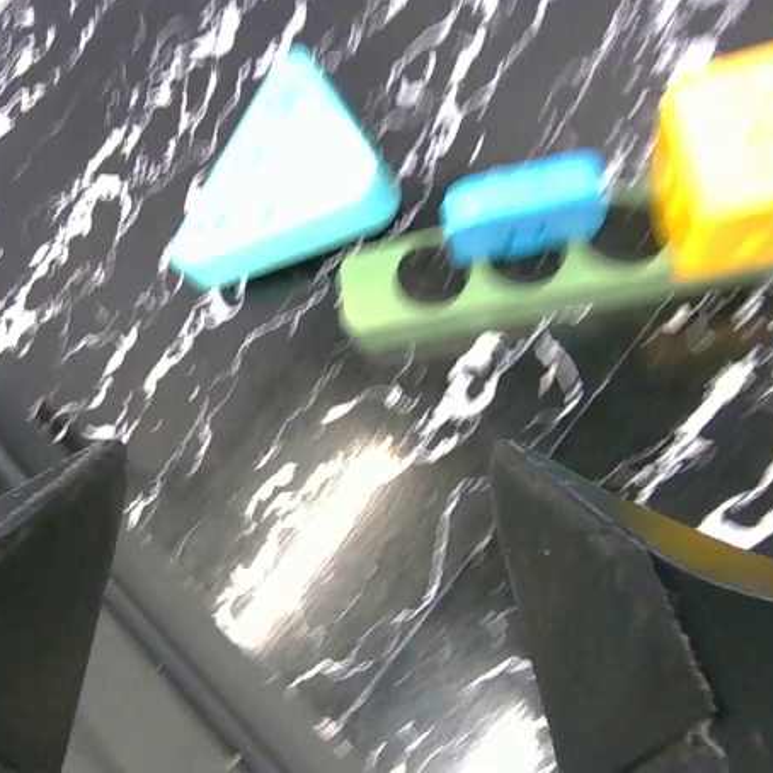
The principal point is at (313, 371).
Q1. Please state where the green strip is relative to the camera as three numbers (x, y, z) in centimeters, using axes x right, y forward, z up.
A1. (6.3, 32.5, 2.9)

